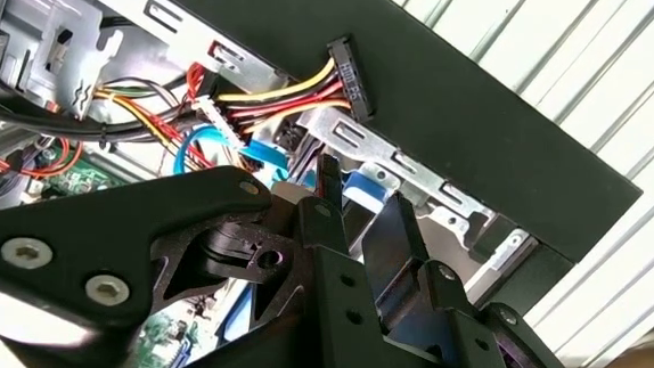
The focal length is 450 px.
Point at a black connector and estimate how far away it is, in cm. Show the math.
Location: (341, 50)
Edge pixels: (338, 38), (363, 122)
Size in the image = √((363 − 338)² + (122 − 38)²) = 88 px
Real size ≈ 2.4 cm
Distance from the camera = focal length × real size ÷ size in the image = 450 × 2.4 ÷ 88 = 12.3 cm
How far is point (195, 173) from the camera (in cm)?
10.4
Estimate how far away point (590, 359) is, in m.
0.427
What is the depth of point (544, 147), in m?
0.154
